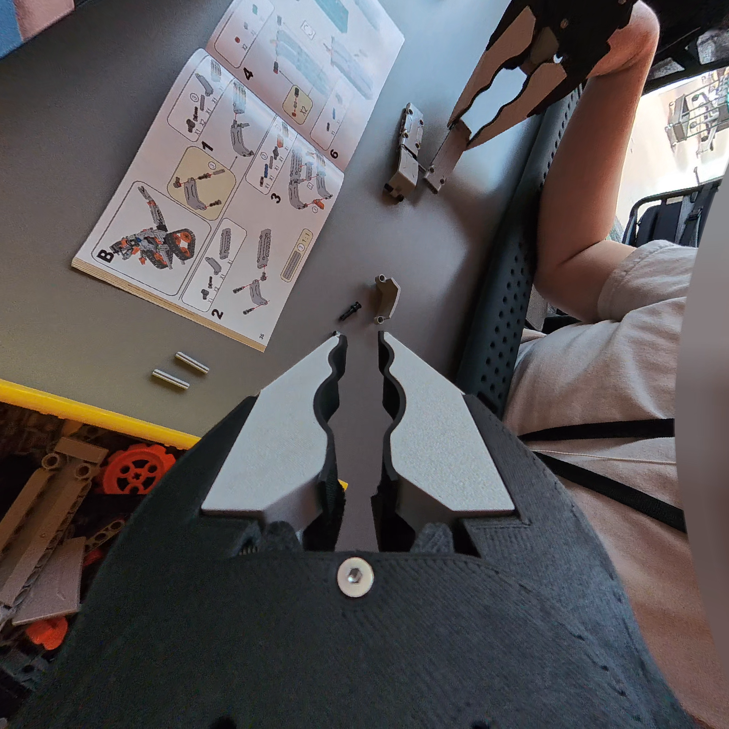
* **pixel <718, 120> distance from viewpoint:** 313.6 cm
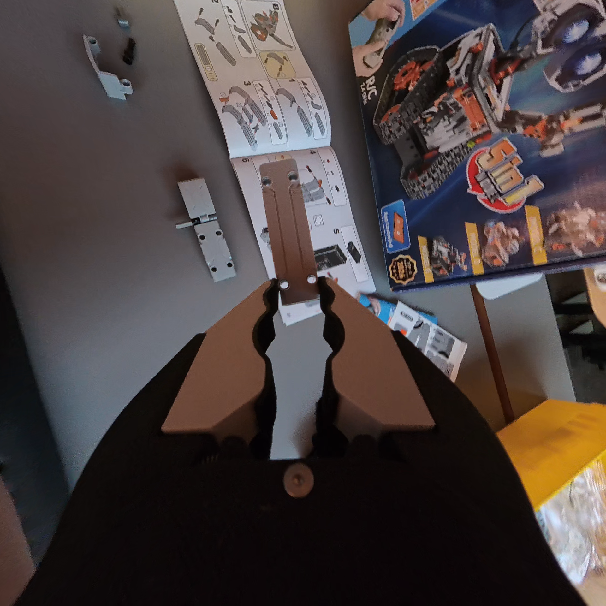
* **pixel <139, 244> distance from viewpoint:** 23.6 cm
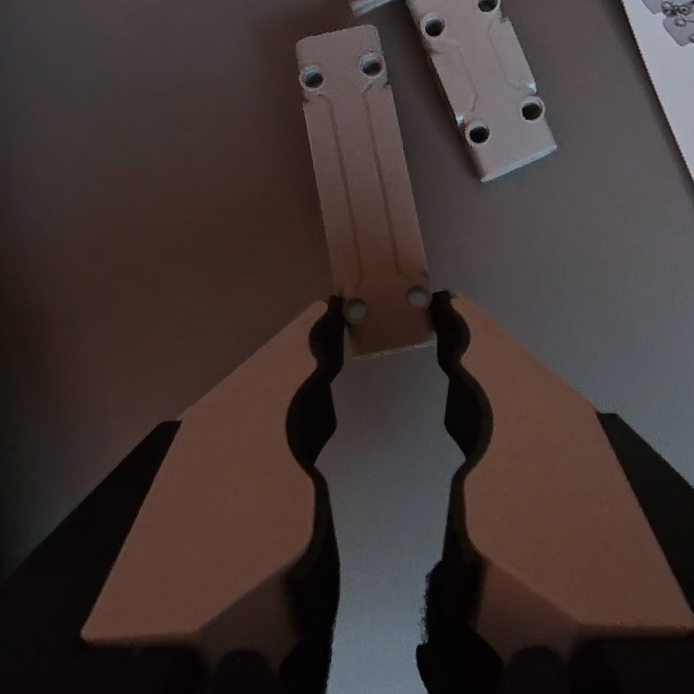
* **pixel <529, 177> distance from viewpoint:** 16.3 cm
